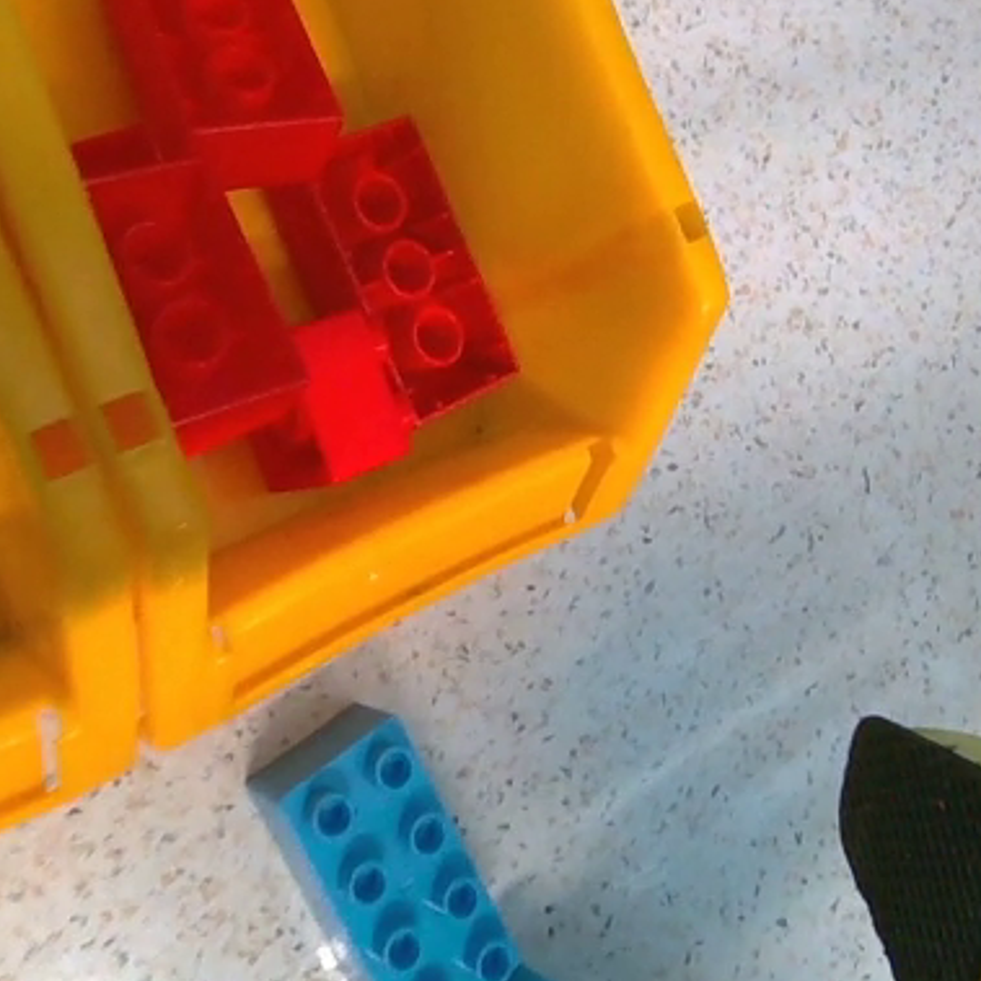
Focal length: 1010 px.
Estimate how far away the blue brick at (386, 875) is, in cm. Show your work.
Physical span ≈ 3.3 cm
Endpoints: (316, 913), (458, 838)
Apparent span = √((458 - 316)² + (913 - 838)²) = 161 px
Depth = focal length · physical span / apparent span = 1010 · 3.3 / 161 = 20.7 cm
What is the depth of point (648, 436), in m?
0.212
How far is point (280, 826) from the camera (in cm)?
20.7
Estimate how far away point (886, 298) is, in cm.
33.1
